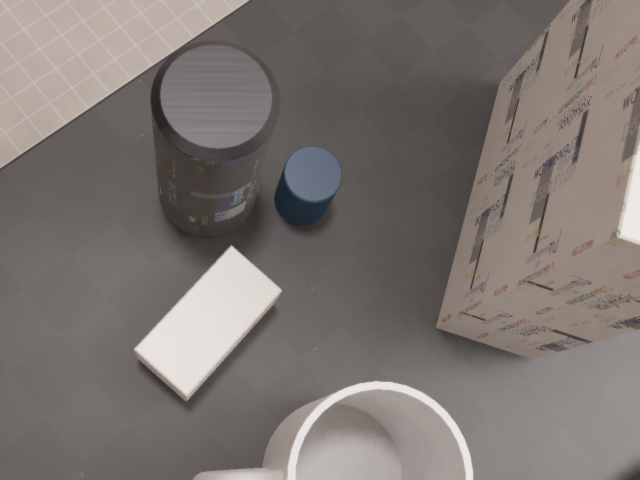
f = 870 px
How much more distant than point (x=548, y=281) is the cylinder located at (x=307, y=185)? 3.7 inches
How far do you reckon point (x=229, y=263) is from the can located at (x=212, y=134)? 3.9 inches
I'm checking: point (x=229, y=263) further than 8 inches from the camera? yes
